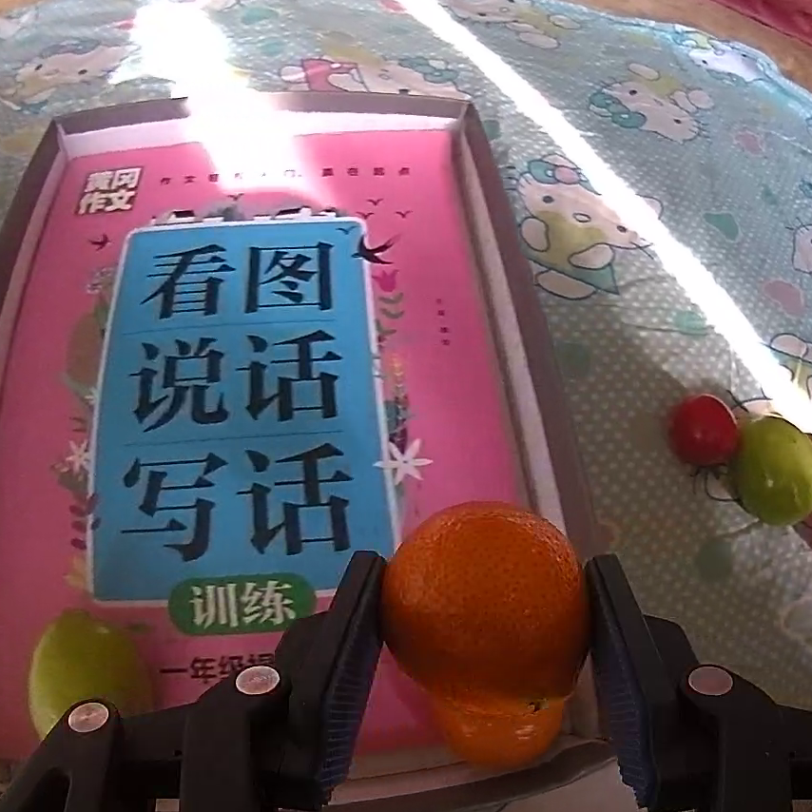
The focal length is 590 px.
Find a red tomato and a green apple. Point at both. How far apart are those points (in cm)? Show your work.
Red tomato: at (701, 429), depth ≈ 24.2 cm
Green apple: at (780, 472), depth ≈ 23.4 cm
Difference across the image ≈ 4.1 cm
Depth difference = 24.2 − 23.4 = 0.8 cm
Distance = √(difference across the image² + depth difference²) = √(4.1² + 0.8²) = 4.2 cm
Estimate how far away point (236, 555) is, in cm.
18.0
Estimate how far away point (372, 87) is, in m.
0.315
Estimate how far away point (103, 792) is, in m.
0.048
